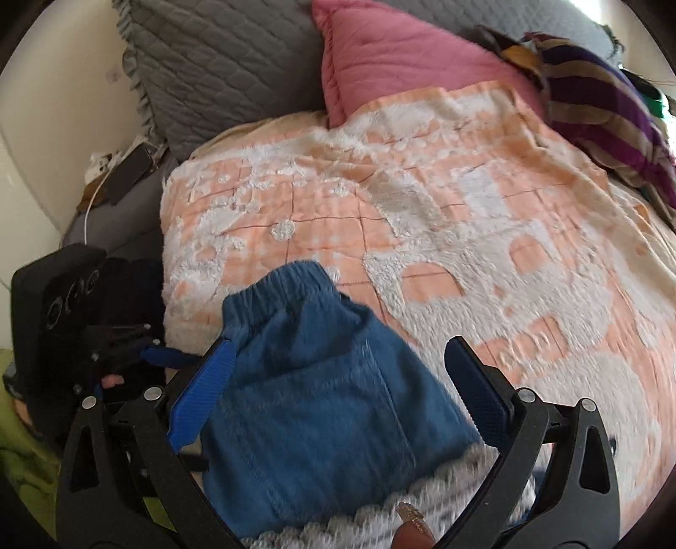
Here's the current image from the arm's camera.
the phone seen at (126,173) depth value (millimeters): 448
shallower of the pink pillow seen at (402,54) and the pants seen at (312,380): pants
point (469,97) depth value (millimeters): 316
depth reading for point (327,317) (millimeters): 157
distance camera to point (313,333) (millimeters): 154
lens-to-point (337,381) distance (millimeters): 146
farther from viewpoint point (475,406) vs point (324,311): point (324,311)
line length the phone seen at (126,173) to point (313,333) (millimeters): 640
